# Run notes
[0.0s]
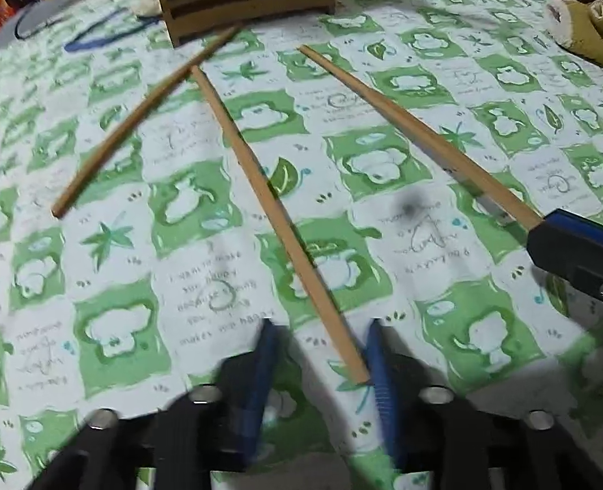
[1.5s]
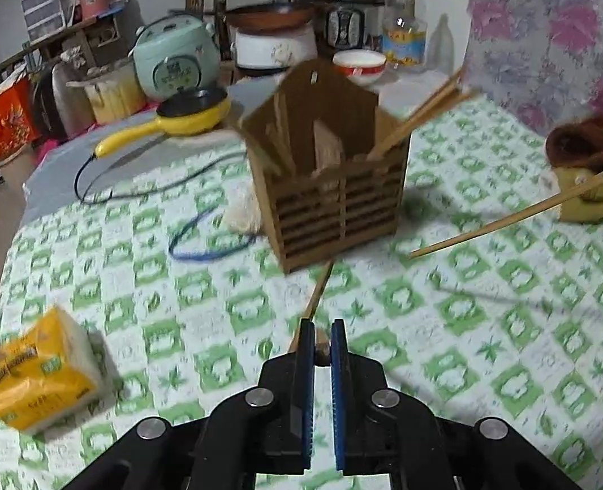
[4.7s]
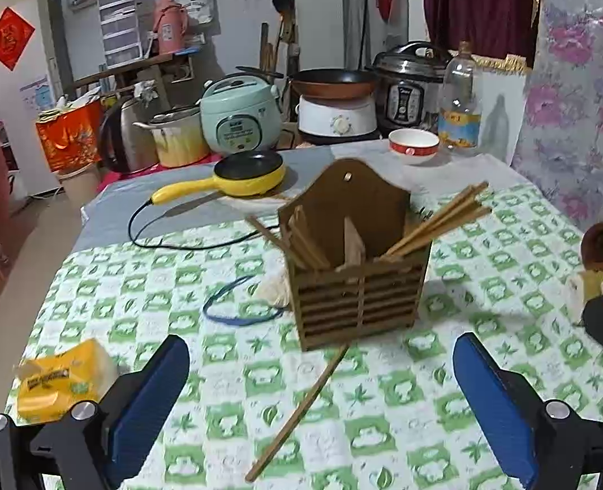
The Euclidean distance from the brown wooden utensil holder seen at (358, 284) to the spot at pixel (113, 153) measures 34.7 in.
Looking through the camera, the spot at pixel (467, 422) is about 11.5 in away.
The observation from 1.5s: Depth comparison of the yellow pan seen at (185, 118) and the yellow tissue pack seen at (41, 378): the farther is the yellow pan.
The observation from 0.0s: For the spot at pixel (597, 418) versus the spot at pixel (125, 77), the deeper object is the spot at pixel (125, 77).
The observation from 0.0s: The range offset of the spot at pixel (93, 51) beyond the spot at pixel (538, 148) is 3.0 in.
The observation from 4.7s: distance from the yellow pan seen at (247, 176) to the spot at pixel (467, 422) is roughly 22.3 in
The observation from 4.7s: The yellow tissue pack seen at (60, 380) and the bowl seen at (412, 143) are 31.3 in apart.
